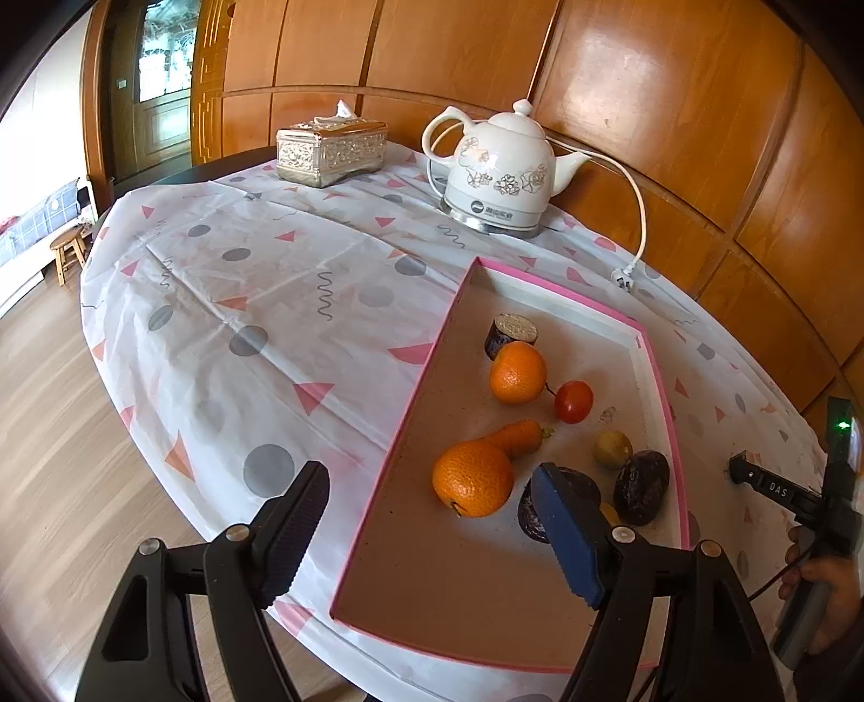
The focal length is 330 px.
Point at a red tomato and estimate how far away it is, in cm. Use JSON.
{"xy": [574, 401], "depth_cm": 20.5}
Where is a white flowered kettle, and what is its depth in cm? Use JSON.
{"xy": [500, 173], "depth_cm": 35.5}
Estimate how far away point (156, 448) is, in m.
0.17
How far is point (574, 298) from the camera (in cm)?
29.3
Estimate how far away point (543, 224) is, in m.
0.48
